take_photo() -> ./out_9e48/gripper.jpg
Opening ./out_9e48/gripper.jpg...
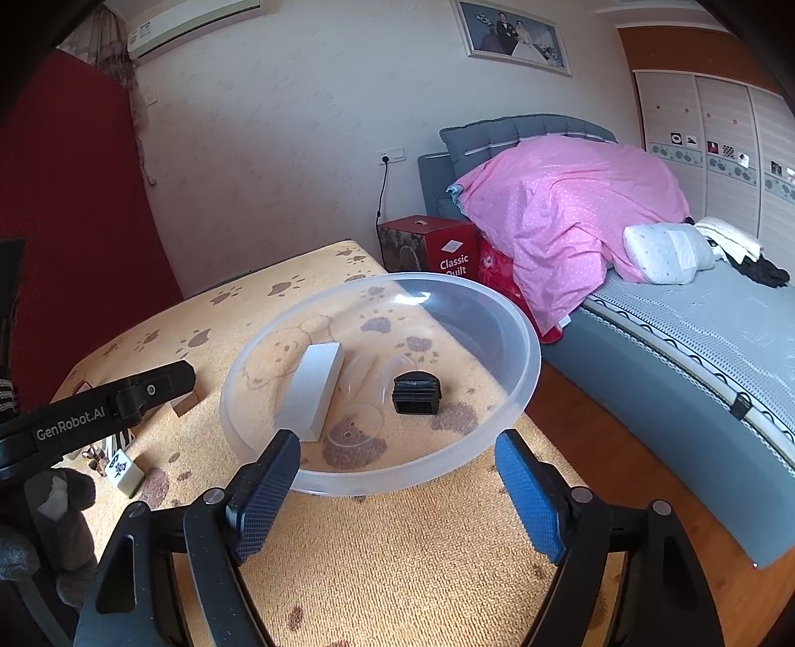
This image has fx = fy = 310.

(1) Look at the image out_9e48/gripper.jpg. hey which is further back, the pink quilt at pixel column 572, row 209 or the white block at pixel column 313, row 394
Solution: the pink quilt
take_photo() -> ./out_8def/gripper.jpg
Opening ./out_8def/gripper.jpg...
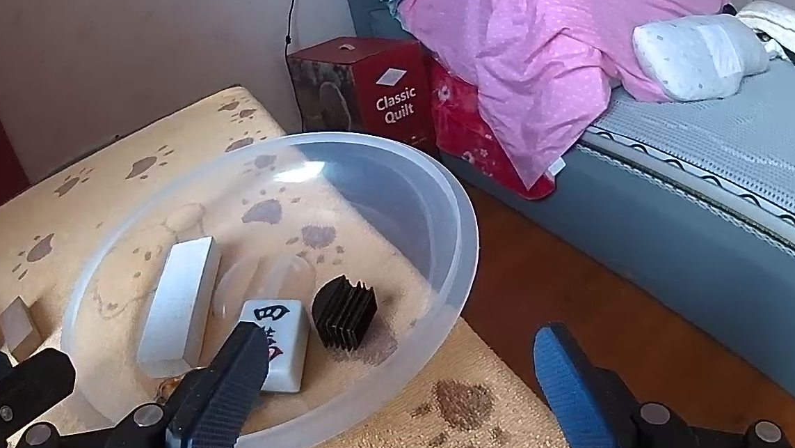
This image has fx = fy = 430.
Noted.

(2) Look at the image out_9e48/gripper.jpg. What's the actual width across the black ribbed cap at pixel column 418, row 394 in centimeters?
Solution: ~3.1 centimetres
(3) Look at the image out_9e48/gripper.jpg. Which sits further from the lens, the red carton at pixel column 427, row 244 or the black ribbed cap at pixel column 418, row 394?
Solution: the red carton
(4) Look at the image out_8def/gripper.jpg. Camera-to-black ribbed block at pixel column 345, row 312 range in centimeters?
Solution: ~17.9 centimetres
